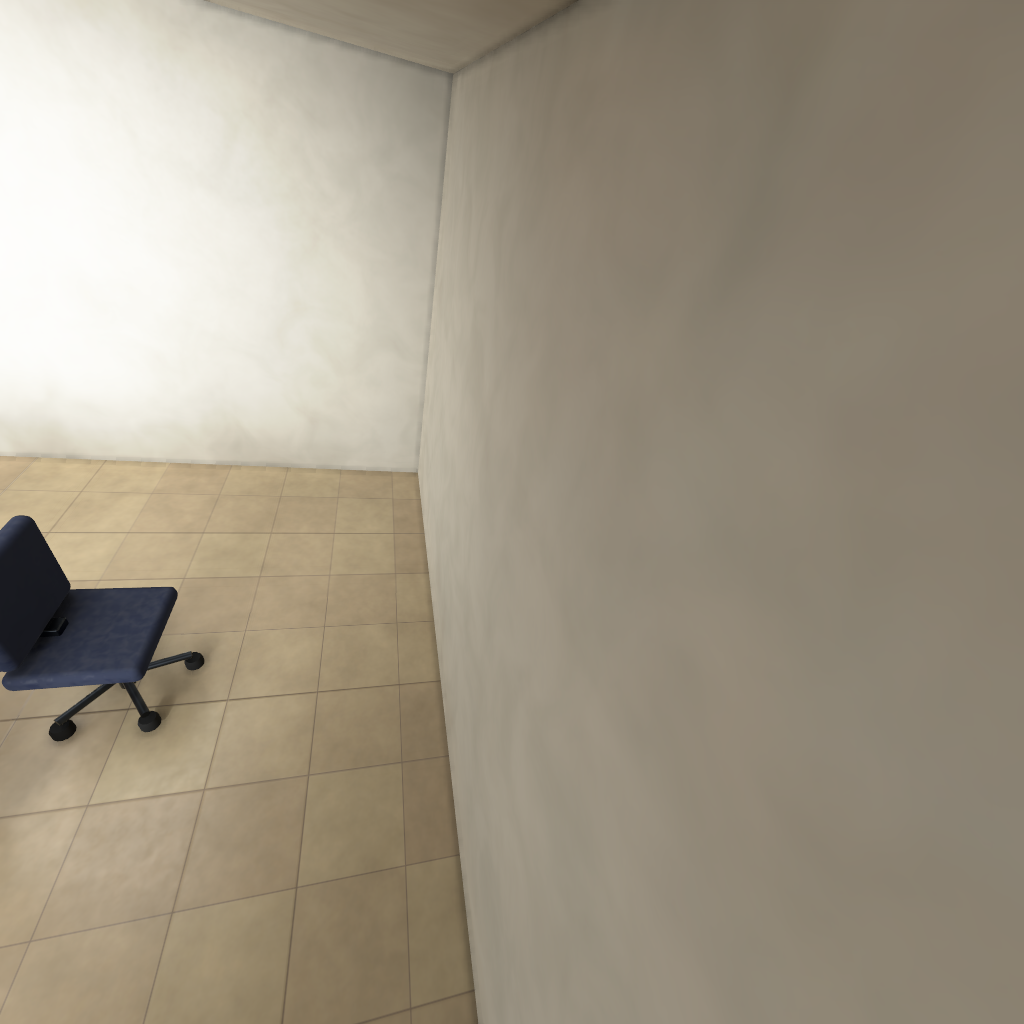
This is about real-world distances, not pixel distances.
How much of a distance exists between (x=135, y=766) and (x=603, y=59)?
3134 millimetres

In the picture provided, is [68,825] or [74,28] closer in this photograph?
[68,825]

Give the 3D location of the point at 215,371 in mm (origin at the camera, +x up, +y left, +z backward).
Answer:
(1069, 2256, -3502)

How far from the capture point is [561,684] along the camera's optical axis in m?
1.05

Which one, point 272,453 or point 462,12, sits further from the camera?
point 272,453

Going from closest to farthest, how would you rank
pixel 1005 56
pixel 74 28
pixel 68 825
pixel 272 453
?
1. pixel 1005 56
2. pixel 68 825
3. pixel 74 28
4. pixel 272 453

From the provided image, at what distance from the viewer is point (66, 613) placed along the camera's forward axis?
219.0 centimetres

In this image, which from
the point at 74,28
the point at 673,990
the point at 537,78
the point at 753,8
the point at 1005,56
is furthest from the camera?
the point at 74,28

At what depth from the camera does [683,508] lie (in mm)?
646

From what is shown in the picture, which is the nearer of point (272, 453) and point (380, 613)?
point (380, 613)

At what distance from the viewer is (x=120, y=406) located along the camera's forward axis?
351.6 cm

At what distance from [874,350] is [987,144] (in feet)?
0.47

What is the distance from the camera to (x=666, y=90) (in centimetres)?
70.0

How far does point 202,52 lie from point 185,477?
2.74 m

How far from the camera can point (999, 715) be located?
319 mm

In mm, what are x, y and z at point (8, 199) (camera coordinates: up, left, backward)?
(1814, 2922, -2671)

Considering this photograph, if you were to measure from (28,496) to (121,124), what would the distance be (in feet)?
8.31

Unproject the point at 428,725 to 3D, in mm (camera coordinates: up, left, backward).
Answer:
(-1205, 471, -2598)

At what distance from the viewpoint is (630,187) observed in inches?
31.31

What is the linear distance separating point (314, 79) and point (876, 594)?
367.5cm

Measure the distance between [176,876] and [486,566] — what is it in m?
1.84

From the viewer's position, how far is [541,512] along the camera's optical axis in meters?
1.19

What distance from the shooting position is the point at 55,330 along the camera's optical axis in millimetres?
3121
